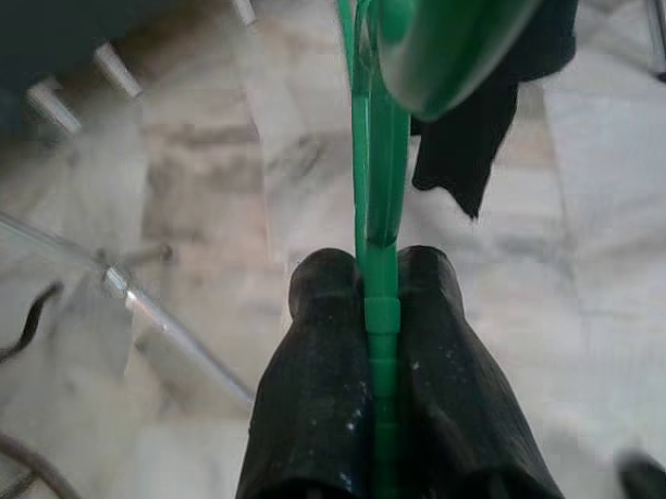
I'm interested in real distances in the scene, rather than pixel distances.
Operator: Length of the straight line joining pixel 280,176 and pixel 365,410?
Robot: 98.8 cm
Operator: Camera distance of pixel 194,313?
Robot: Somewhere near 90.5 cm.
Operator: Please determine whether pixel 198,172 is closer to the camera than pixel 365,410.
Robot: nope
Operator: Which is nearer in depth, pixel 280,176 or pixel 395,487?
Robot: Pretty sure it's pixel 395,487.
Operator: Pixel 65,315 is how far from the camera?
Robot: About 96.2 cm.
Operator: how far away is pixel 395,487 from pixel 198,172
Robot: Best guess: 109.4 cm.
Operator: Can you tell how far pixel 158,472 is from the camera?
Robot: 78.5 cm from the camera.
